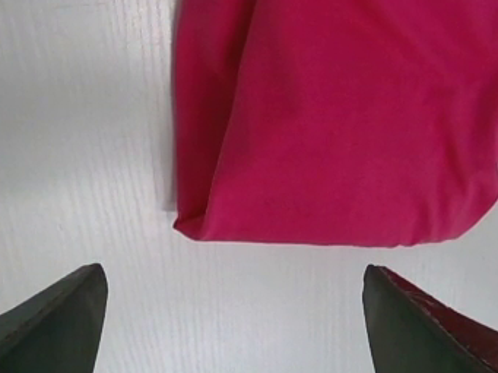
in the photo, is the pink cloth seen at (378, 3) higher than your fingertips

yes

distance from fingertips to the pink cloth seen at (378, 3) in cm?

14.7

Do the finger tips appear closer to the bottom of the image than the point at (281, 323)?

no

